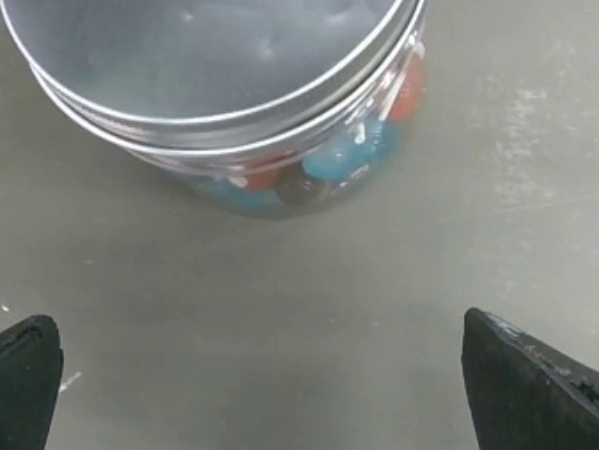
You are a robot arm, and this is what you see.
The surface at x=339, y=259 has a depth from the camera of 0.188 metres.
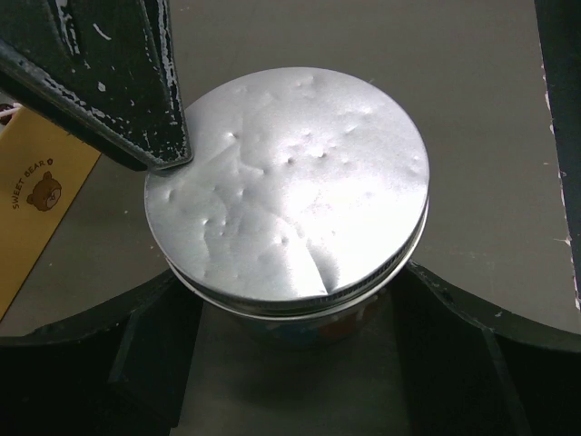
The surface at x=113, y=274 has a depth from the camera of 0.174 metres.
